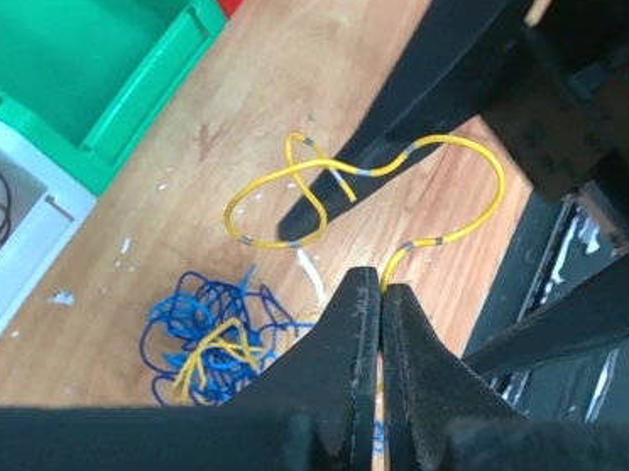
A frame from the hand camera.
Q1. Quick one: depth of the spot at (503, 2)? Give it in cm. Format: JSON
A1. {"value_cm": 16.5}

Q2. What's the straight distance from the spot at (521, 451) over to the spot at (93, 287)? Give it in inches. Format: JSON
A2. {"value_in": 15.6}

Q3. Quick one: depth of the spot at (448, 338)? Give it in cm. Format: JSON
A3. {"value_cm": 46.1}

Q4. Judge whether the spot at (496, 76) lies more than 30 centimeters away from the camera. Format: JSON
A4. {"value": false}

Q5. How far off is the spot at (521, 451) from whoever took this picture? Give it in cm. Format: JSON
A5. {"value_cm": 3.3}

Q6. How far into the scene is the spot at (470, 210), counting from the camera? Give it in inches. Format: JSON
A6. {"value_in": 18.7}

